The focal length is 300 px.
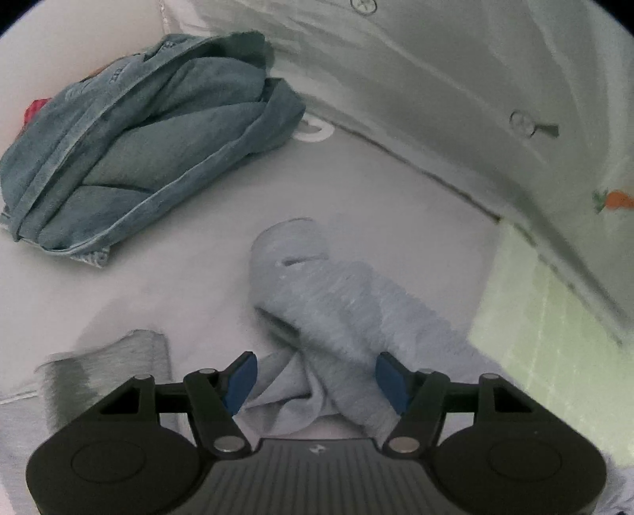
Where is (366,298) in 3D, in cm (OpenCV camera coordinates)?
(2.8, 0.7, 17.9)

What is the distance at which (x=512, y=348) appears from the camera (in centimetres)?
24.1

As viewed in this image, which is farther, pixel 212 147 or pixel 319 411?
pixel 212 147

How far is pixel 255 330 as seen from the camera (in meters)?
0.205

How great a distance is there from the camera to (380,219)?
27.2 centimetres

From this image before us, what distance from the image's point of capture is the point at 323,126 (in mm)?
321

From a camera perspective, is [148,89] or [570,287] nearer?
[148,89]

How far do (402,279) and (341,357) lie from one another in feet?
0.368

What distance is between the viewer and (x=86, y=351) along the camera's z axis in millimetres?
170

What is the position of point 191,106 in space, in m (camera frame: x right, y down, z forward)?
(-0.112, -0.158, 0.211)

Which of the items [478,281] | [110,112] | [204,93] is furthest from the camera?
[478,281]

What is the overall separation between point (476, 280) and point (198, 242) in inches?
10.03

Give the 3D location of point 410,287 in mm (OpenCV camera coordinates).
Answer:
(76, 0, 246)

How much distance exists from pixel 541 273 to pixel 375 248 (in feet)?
0.734

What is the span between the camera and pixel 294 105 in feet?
0.861

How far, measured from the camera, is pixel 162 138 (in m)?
0.199

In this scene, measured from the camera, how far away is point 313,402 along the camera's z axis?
6.55 inches

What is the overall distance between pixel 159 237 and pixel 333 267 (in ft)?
0.485

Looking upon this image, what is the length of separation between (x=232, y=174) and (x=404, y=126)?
0.188 meters

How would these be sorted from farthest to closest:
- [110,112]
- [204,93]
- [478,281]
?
1. [478,281]
2. [204,93]
3. [110,112]

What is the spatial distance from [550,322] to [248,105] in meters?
0.386

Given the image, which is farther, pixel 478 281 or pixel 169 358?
pixel 478 281

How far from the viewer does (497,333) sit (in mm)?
245
